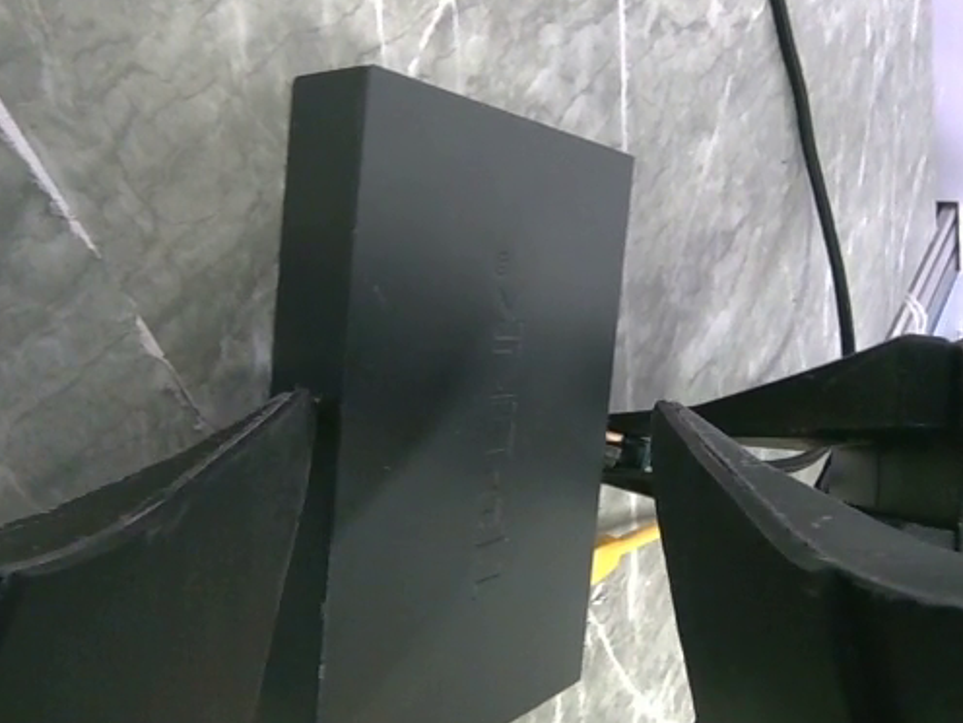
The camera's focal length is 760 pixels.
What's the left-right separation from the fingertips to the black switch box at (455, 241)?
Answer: 0.3 inches to the left
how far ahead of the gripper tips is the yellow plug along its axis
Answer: 1.2 inches
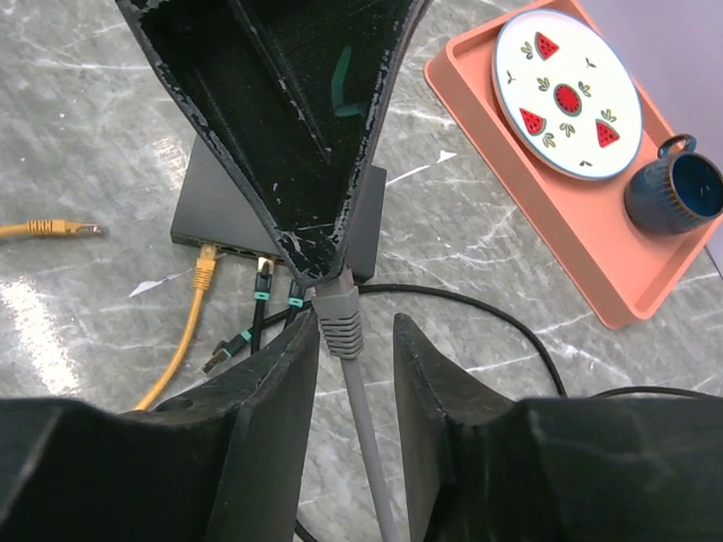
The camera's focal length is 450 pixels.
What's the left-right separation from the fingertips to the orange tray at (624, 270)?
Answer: 11.0 inches to the right
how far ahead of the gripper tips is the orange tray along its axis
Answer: 8.9 inches
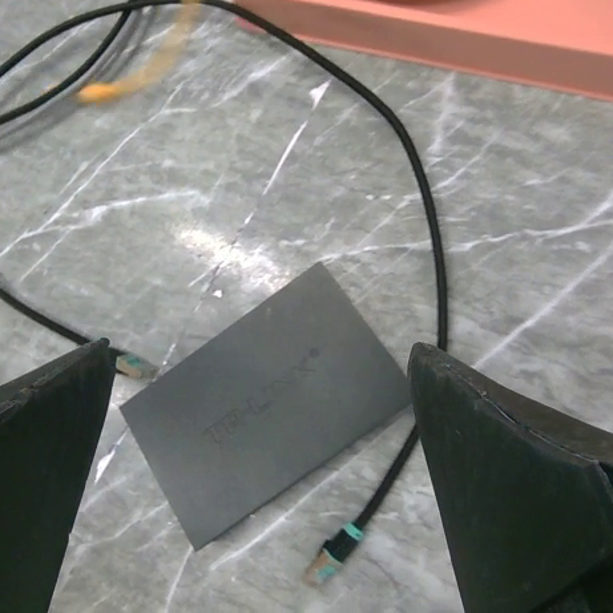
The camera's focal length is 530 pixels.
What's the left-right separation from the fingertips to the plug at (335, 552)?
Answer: 1.5 inches to the right
